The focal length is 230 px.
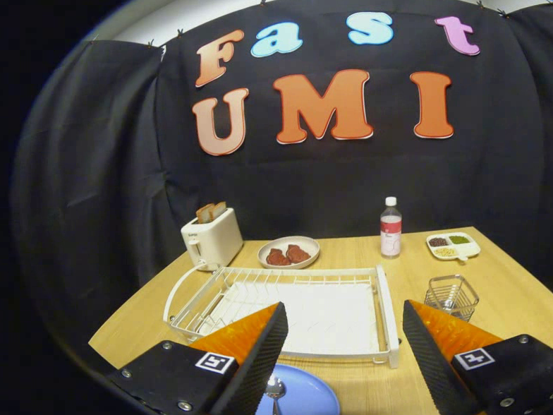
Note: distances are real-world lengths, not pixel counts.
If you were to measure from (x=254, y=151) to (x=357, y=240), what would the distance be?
1.735 ft

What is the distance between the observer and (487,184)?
591mm

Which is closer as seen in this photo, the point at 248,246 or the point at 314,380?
the point at 314,380

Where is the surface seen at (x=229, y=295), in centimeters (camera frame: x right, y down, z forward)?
(-12.8, 24.2, 52.8)

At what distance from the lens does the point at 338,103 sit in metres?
0.695

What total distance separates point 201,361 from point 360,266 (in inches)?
22.89

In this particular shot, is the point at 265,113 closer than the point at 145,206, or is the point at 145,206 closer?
the point at 265,113

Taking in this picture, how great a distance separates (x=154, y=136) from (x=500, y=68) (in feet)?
4.903

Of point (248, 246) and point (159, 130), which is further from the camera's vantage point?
point (159, 130)

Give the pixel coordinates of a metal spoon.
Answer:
(274, 392)

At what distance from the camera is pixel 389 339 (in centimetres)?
22.2

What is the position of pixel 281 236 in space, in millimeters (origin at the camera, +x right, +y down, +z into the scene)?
(16, 136, 939)

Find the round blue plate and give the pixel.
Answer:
(307,410)

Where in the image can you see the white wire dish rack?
(300, 313)

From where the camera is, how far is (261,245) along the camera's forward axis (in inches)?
32.17

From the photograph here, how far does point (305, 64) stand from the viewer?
0.683 m

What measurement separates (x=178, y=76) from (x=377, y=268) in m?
1.178

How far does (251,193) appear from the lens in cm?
92.3

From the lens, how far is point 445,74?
20.39 inches

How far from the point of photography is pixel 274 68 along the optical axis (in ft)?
2.377
